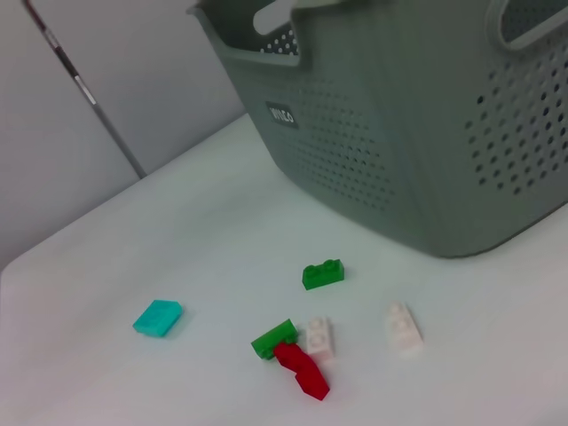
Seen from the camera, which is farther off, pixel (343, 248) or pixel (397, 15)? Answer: pixel (343, 248)
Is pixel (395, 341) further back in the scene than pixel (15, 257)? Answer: no
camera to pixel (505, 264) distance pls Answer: 35.4 centimeters
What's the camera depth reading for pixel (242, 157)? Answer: 71.1 centimeters
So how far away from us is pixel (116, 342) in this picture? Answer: 48.1 centimeters
